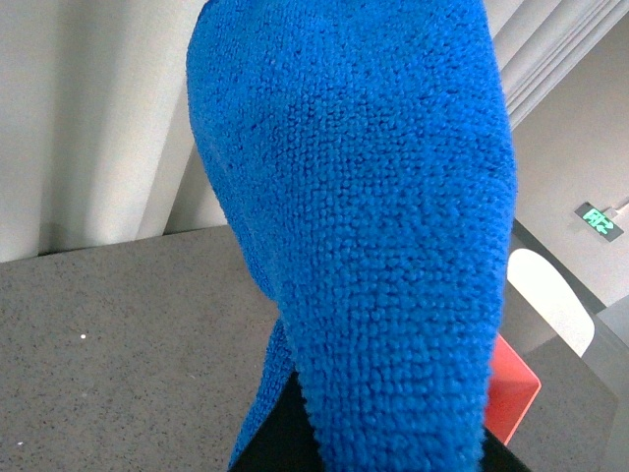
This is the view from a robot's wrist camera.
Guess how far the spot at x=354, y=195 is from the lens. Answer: approx. 2.8 inches
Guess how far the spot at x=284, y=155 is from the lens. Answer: approx. 3.1 inches
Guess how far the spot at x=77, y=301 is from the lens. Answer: approx. 17.5 inches
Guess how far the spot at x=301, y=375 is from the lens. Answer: approx. 2.6 inches
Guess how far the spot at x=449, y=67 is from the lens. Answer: approx. 3.1 inches
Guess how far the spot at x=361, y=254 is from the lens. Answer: approx. 2.6 inches
